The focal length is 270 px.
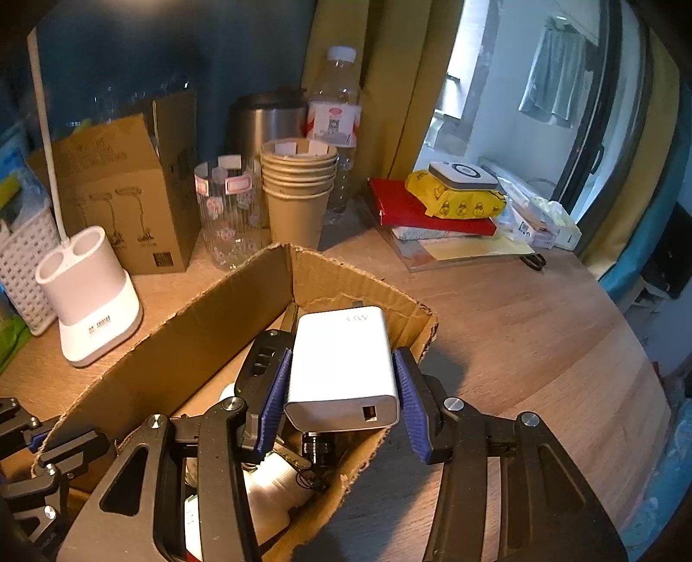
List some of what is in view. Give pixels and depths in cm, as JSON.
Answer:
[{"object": "cardboard box", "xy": [190, 333], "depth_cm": 14.8}, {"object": "white charger block", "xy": [344, 368], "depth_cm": 10.5}]

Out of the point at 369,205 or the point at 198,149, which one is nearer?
the point at 198,149

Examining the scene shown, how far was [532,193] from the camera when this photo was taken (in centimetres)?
155.4

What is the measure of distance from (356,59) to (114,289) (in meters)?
0.36

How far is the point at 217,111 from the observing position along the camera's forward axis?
0.767 ft

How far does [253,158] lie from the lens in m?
0.25

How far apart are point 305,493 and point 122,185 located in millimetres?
268

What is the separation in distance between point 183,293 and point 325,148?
0.20 meters

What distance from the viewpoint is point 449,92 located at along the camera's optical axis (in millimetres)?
1627

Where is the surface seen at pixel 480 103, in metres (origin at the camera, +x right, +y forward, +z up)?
(1.106, 1.561, 1.434)

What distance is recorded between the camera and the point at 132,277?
0.754 ft

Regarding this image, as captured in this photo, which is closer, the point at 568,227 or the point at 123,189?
the point at 123,189

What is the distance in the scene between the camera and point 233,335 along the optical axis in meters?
0.18

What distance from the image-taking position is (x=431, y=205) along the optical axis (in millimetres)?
310

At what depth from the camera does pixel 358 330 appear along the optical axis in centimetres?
12.1

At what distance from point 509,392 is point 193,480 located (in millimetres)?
251

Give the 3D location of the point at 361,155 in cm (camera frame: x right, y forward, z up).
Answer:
(2.7, 34.3, 17.7)

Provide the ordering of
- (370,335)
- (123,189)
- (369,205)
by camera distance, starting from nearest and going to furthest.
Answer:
1. (370,335)
2. (123,189)
3. (369,205)
